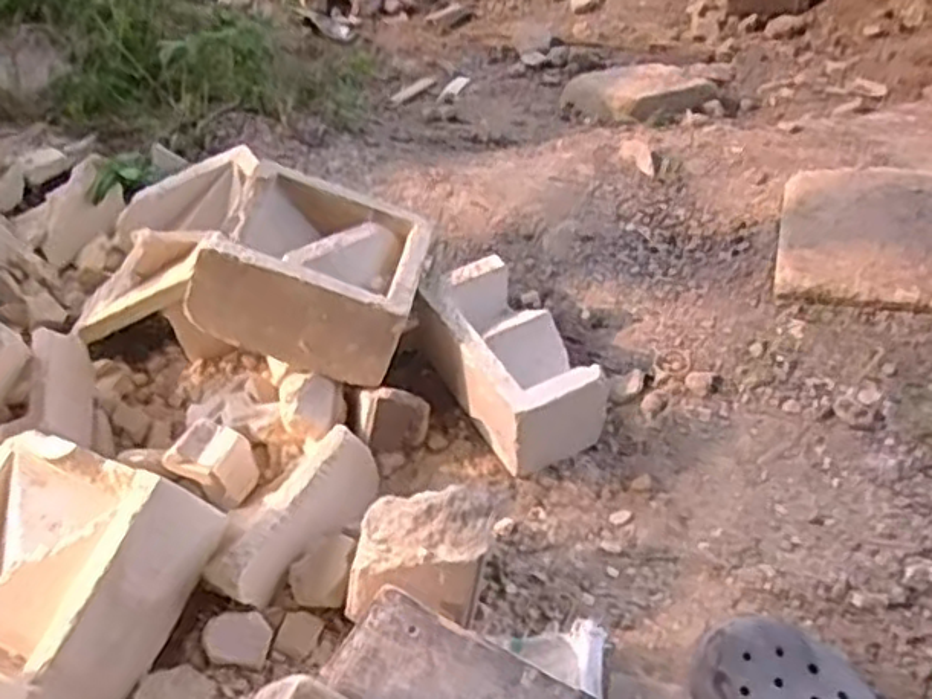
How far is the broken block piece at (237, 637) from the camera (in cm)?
72.1
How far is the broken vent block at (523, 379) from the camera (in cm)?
87.2
